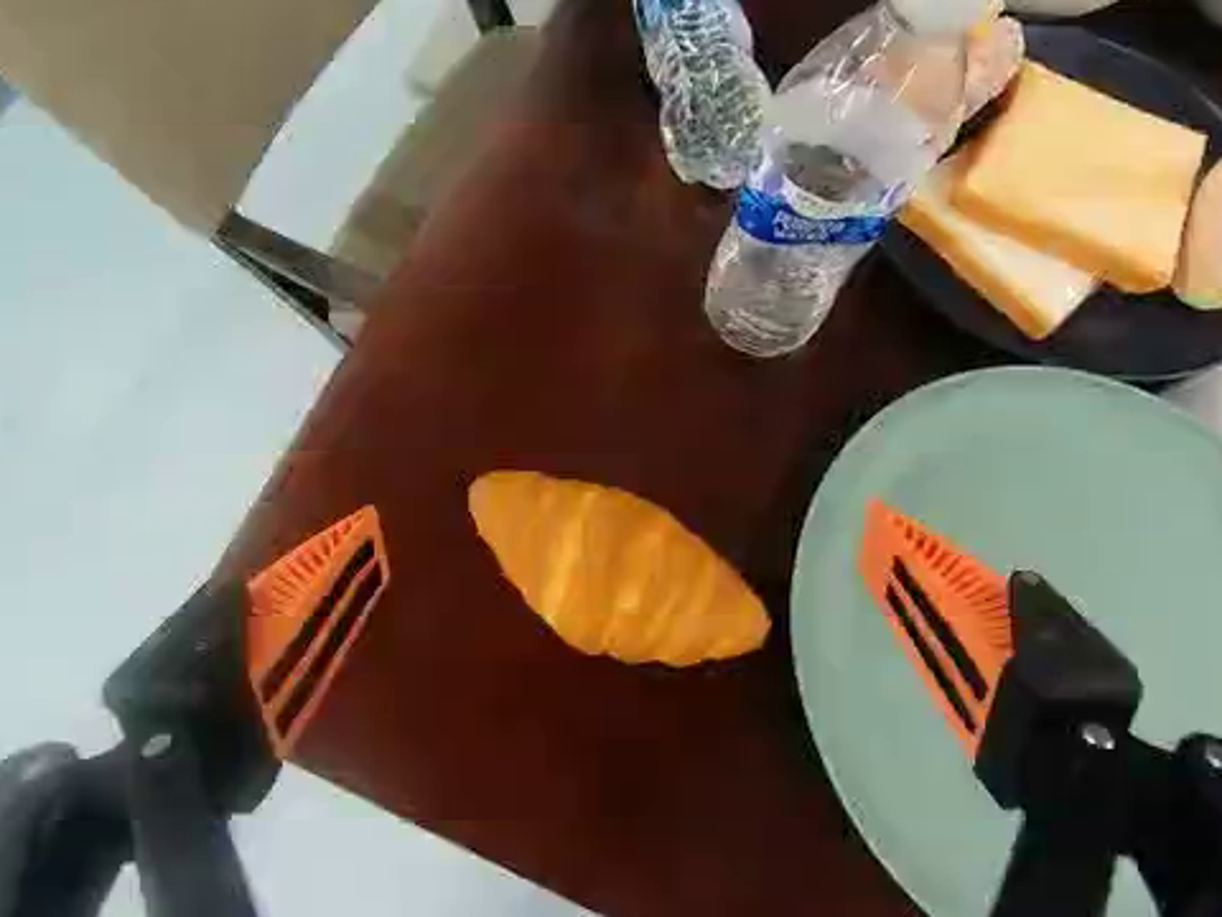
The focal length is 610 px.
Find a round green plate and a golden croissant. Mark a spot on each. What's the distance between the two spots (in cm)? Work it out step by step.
Round green plate: at (1210, 526), depth ≈ 29.1 cm
Golden croissant: at (622, 571), depth ≈ 25.0 cm
Offset in the image plane ≈ 28.5 cm
Depth offset = 29.1 - 25.0 = 4.1 cm
Straight-line distance = sqrt(offset in the image plane^2 + depth offset^2) = sqrt(28.5^2 + 4.1^2) = 28.8 cm
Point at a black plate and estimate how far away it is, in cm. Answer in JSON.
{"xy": [1146, 340], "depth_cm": 32.6}
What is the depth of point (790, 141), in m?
0.212
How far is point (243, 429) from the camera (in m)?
1.105
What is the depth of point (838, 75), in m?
0.195
